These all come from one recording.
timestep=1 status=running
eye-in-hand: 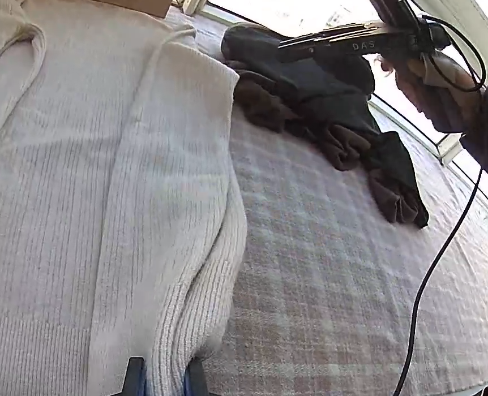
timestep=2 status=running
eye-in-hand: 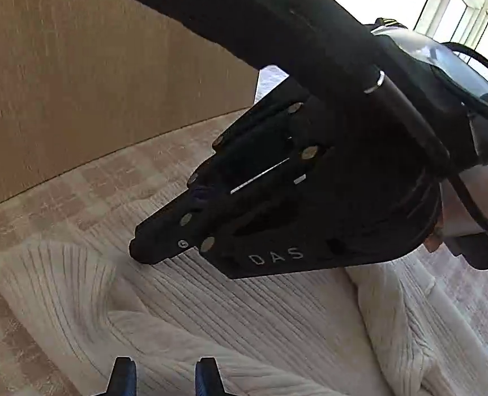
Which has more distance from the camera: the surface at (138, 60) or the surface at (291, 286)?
the surface at (138, 60)

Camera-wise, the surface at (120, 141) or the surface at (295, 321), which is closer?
the surface at (295, 321)

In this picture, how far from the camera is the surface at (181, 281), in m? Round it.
0.19 m

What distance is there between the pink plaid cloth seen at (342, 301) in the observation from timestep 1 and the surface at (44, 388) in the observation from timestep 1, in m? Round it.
0.26 m

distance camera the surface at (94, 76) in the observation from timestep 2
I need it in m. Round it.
0.24 m

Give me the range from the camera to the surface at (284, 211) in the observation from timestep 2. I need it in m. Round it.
0.11 m

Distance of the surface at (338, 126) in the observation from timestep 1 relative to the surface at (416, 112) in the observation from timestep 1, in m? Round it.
0.67 m

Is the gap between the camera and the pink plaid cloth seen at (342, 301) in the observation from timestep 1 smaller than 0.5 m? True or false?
true

